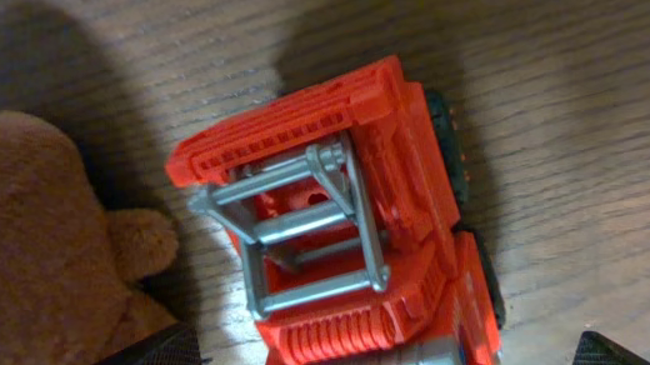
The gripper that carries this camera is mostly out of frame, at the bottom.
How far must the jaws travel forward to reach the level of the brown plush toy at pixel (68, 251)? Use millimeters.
The brown plush toy at pixel (68, 251): 23 millimeters.

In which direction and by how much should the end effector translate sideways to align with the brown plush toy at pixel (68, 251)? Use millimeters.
Best guess: 86 millimeters left.

